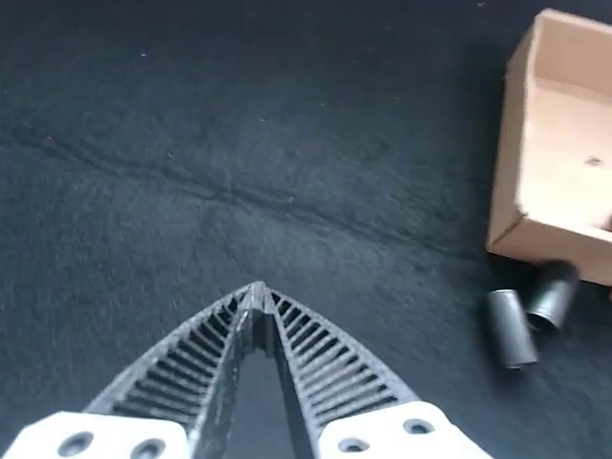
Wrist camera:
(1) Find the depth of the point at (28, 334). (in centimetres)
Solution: roughly 18.2 centimetres
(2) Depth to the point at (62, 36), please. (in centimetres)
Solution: roughly 26.3 centimetres
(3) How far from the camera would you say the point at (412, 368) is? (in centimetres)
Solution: roughly 19.3 centimetres
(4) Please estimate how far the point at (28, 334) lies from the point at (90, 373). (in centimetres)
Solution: roughly 3.2 centimetres
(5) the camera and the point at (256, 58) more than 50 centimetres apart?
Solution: no
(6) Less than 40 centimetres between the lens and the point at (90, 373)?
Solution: yes
